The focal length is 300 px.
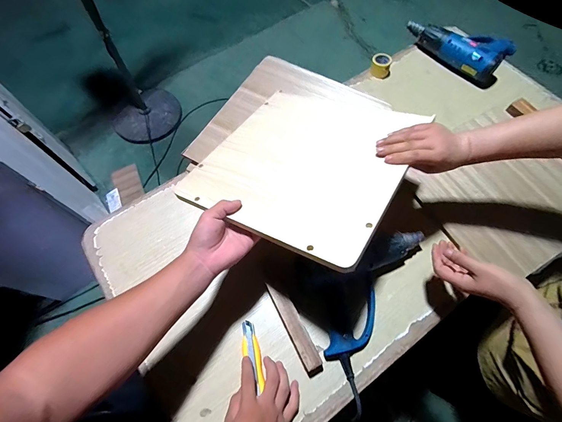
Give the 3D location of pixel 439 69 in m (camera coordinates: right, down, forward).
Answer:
(0.454, -0.405, 0.867)

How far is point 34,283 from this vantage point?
3.841ft

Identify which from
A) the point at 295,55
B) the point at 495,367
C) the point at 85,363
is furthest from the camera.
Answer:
the point at 295,55

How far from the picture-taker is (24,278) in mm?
1147

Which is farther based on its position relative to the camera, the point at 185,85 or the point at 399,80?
the point at 185,85

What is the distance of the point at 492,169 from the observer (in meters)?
0.74

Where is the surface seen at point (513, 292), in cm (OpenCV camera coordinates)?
(34.6, 12.2, 45.1)

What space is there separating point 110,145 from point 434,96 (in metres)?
1.78

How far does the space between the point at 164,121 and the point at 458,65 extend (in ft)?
5.43

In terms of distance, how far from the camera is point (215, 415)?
0.53m

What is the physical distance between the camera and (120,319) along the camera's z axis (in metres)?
0.38

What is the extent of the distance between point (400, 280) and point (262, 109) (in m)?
0.47

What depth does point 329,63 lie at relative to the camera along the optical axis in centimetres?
241.2

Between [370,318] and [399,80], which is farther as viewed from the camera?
[399,80]

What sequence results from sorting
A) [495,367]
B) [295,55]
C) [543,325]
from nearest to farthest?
1. [543,325]
2. [495,367]
3. [295,55]

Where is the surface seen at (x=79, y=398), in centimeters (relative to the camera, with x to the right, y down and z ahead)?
(-21.7, 20.2, 32.6)

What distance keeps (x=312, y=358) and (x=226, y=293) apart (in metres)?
0.21

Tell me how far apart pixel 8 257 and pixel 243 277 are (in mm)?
1005

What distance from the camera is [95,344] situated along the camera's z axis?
352mm

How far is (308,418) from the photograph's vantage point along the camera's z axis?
1.717ft

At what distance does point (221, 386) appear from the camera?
1.783 ft

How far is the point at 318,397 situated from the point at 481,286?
1.083 ft
